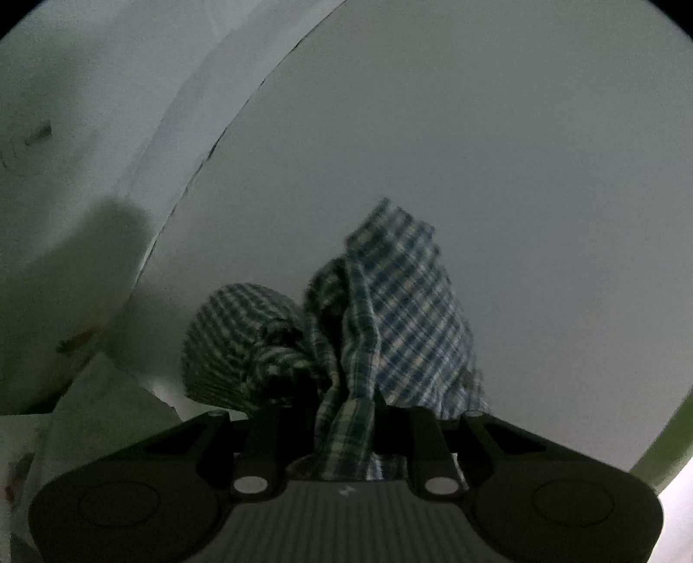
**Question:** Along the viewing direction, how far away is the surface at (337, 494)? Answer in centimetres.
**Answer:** about 5.7 centimetres

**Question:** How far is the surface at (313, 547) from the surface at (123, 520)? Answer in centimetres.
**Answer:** about 3.6 centimetres

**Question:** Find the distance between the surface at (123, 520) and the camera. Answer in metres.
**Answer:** about 0.039 metres

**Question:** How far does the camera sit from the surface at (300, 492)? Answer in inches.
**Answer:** about 2.3 inches

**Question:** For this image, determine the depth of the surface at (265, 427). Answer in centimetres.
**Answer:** about 8.5 centimetres

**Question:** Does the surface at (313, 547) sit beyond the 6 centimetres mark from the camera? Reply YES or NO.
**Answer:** NO

